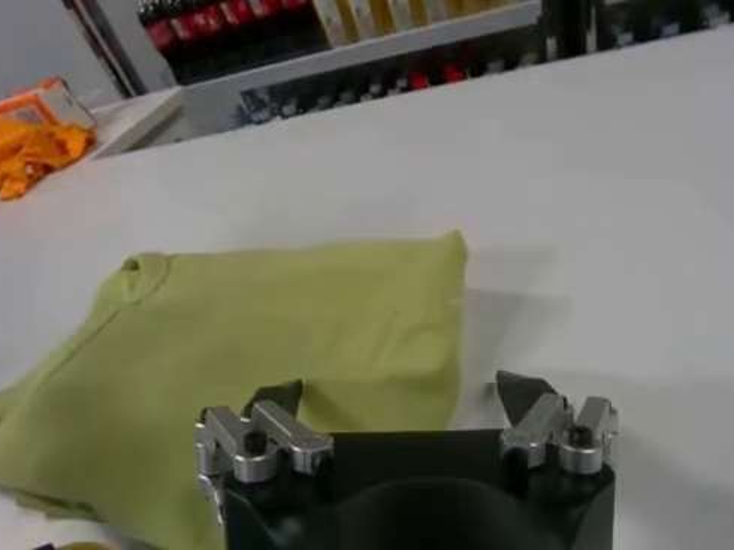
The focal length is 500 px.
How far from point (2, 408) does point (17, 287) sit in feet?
0.690

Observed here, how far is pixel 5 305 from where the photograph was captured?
476mm

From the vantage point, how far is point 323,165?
1.552 ft

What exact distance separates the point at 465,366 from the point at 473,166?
0.631ft

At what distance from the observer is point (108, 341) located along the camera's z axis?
0.352 metres

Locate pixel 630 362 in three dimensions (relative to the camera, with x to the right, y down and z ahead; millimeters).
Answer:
(120, 40, 219)

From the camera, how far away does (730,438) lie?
0.181 meters

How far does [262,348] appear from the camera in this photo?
0.978 ft

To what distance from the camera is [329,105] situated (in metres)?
1.245

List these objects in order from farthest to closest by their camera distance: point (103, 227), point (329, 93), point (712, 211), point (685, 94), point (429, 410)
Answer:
point (329, 93) → point (103, 227) → point (685, 94) → point (712, 211) → point (429, 410)

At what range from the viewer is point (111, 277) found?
0.421m

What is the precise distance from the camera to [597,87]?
41.3 centimetres

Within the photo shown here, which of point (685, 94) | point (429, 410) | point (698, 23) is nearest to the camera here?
point (429, 410)

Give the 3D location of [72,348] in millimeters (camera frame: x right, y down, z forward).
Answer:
(-208, 52, 358)

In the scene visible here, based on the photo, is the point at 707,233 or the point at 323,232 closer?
the point at 707,233

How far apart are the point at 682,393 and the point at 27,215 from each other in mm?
734

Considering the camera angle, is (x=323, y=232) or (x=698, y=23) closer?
(x=323, y=232)

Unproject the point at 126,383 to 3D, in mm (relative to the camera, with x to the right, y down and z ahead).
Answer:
(-149, 67, 311)

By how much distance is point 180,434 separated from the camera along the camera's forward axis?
26.9 centimetres

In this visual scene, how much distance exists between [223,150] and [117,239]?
164 mm

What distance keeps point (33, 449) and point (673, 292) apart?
0.354 m

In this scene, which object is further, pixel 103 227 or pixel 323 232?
pixel 103 227

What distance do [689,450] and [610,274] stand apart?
104mm
